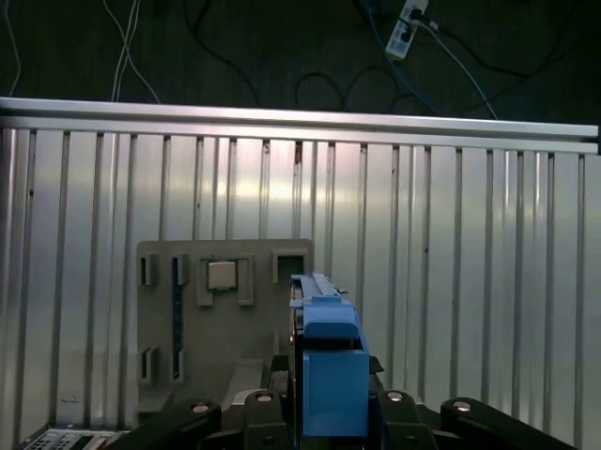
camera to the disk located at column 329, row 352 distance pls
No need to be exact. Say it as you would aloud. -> one hundred seventeen millimetres
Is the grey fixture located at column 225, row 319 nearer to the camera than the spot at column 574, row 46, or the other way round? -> the grey fixture located at column 225, row 319
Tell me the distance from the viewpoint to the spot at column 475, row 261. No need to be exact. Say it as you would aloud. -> four hundred sixty millimetres
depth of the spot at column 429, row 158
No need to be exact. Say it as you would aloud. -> four hundred sixty-six millimetres
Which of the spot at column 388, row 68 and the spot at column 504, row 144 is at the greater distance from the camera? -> the spot at column 388, row 68
